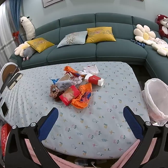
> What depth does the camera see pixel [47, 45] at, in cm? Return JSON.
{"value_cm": 122.4}
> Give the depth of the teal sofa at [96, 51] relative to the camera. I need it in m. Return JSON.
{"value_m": 0.891}
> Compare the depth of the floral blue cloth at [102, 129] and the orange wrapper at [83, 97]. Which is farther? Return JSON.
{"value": "orange wrapper"}
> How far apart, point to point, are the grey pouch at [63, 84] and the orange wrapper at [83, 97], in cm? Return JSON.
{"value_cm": 11.0}
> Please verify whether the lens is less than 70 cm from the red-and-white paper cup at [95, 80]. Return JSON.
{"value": true}
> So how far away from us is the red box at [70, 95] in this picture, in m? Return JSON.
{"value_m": 0.356}
